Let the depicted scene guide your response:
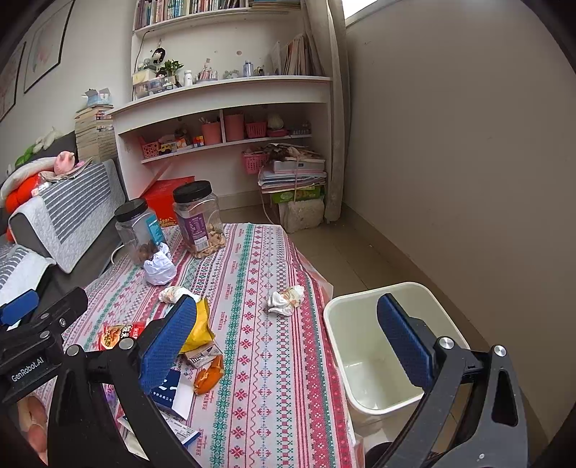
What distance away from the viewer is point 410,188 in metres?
0.678

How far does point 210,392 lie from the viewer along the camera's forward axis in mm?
236

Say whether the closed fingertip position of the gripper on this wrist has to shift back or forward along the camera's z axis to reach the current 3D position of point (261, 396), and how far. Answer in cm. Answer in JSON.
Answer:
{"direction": "forward", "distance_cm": 10.4}

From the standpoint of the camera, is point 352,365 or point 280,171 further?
point 280,171

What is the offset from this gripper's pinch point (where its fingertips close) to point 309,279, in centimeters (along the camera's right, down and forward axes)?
(4.1, 5.3, 31.3)

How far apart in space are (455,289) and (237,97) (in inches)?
41.23

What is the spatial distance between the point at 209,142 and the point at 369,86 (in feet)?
2.775

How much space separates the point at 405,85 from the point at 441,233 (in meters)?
0.510

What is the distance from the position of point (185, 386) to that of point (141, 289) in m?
0.269

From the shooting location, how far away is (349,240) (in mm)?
1021

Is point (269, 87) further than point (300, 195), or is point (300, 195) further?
point (300, 195)

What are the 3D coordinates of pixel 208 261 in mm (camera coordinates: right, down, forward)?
(-186, 61, 492)

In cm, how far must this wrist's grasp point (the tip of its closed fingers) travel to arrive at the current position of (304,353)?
21.1

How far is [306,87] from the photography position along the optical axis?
0.807 metres

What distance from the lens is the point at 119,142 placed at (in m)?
0.716

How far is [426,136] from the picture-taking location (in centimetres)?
54.5

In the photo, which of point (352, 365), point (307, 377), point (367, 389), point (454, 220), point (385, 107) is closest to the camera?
point (307, 377)

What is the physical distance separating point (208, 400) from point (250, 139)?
114.9 cm

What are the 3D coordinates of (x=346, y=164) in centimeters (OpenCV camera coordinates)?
(30.5, -36.9, 109.0)

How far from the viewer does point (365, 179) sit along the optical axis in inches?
37.63

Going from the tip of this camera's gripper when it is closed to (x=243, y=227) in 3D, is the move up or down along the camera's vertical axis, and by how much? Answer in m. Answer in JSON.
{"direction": "up", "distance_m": 0.059}

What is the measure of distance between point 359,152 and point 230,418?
1053 millimetres

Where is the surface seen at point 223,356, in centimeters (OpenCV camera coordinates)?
(-9.8, 18.3, 29.0)

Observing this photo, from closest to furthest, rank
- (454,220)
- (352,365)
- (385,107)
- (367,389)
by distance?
(367,389)
(352,365)
(454,220)
(385,107)

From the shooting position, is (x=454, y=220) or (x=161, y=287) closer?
(x=161, y=287)

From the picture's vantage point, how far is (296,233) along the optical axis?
1.097 meters

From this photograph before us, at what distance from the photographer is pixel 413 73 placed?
1.618 feet
